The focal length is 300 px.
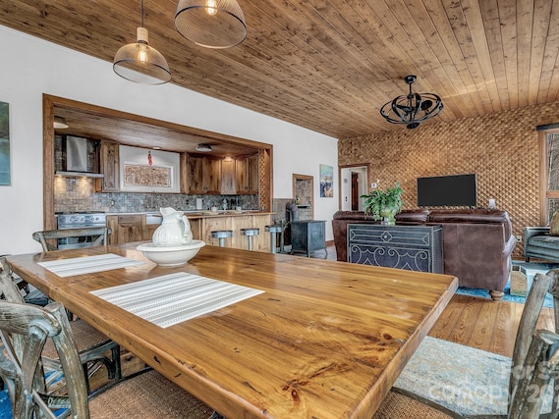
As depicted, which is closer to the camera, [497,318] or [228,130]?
[497,318]

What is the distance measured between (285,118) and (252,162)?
147cm

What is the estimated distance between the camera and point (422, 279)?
108 cm

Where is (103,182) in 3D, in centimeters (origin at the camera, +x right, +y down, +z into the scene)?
(-332, -52, 574)

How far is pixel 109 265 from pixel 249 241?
3.03 m

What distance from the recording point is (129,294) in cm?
95

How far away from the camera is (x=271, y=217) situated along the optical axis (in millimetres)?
5381

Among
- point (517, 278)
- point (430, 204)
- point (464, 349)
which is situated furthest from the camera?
point (430, 204)

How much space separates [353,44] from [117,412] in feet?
11.5

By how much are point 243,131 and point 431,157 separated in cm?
419

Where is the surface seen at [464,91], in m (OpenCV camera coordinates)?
(2.88, -1.83, 4.56)

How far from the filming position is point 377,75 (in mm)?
3905

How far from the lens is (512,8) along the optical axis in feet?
8.39

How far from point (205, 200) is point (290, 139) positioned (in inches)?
109

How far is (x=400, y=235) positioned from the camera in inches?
132

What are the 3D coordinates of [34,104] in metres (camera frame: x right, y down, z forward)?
(-2.39, -1.03, 2.99)

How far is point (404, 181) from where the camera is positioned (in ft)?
22.5

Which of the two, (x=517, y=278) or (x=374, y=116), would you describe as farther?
(x=374, y=116)

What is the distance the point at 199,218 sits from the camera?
4155mm

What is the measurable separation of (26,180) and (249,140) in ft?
10.3

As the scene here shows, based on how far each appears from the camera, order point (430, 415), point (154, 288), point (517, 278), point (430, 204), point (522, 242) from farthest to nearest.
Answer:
point (430, 204), point (522, 242), point (517, 278), point (154, 288), point (430, 415)

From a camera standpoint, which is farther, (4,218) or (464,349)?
(4,218)

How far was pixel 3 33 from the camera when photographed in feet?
9.33
